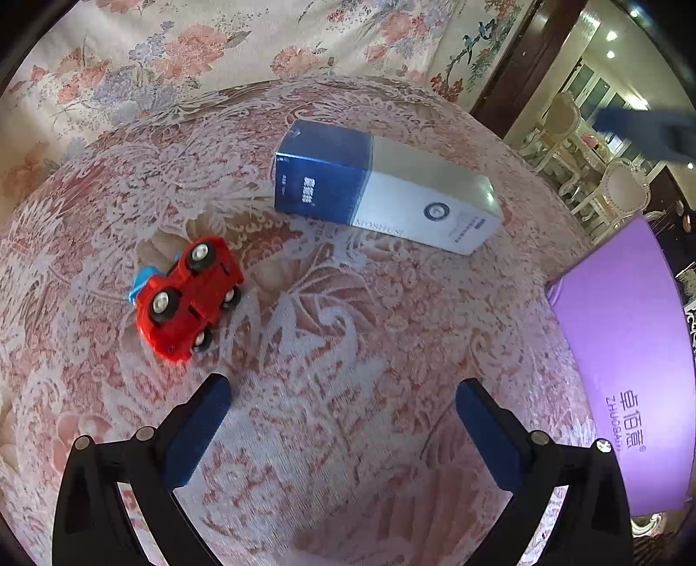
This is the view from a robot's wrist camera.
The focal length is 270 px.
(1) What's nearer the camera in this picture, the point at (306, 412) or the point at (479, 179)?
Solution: Between the point at (306, 412) and the point at (479, 179), the one closer to the camera is the point at (306, 412).
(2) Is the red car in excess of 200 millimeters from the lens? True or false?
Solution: false
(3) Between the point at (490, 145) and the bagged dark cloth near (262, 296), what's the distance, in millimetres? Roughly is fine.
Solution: The camera can't see the bagged dark cloth from here.
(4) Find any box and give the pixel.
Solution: (383, 186)
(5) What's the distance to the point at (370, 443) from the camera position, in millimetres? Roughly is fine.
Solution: The point at (370, 443) lies at roughly 114 millimeters from the camera.
